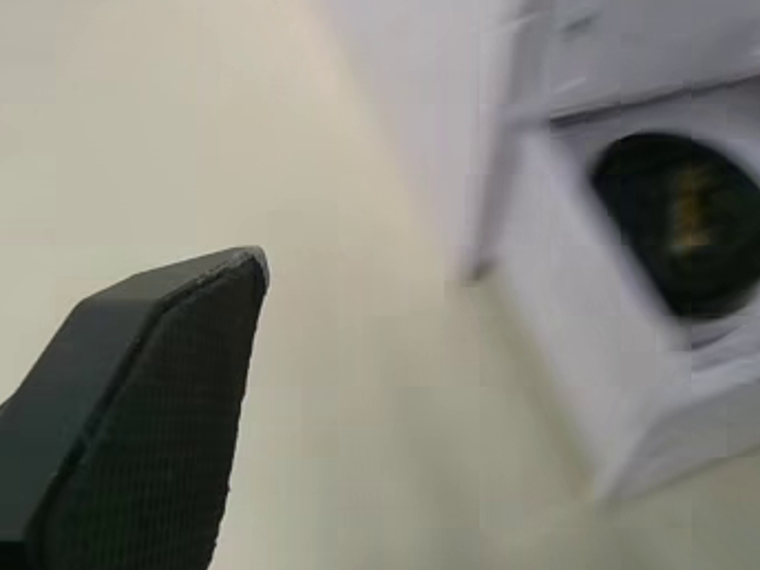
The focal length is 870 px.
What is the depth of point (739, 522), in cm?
21.4
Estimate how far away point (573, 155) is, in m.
0.22
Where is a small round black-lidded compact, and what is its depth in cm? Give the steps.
Location: (692, 215)
Endpoints: (639, 134), (748, 298)
Apparent size = √((748 - 639)² + (298 - 134)²) = 197 px
Real size ≈ 4.9 cm
Depth = focal length × real size / apparent size = 870 × 4.9 / 197 = 21.6 cm
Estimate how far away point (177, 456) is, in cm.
7.4
